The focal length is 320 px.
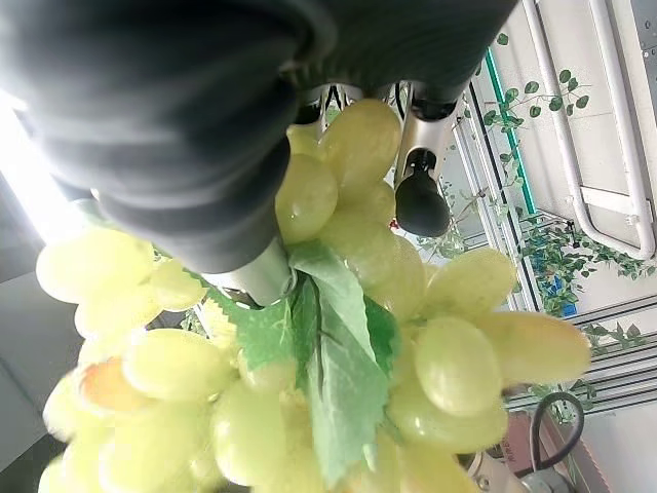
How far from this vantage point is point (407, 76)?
0.08 meters

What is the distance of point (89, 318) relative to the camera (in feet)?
0.34

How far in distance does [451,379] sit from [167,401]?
0.258ft

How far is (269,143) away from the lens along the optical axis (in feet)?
0.19

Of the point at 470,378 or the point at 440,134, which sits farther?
the point at 440,134

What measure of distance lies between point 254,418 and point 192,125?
0.07 m

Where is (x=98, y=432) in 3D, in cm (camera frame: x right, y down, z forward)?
(-6.2, 5.0, 9.4)

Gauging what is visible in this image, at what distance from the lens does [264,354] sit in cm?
8.9

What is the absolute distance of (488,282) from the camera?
0.360 feet

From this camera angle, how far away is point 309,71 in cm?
6.9

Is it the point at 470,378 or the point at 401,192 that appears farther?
the point at 401,192

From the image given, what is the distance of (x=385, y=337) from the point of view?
8.8 cm

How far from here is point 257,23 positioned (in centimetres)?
4.8

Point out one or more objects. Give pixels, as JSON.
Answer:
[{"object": "green leaf", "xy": [329, 350]}]

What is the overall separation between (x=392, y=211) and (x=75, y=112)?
0.09 metres

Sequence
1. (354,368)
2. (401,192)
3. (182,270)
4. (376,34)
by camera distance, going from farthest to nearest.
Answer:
(401,192), (182,270), (354,368), (376,34)

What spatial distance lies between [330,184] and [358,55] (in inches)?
1.30

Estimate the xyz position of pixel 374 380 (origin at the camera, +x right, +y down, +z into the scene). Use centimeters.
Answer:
(1.6, 3.1, 8.5)
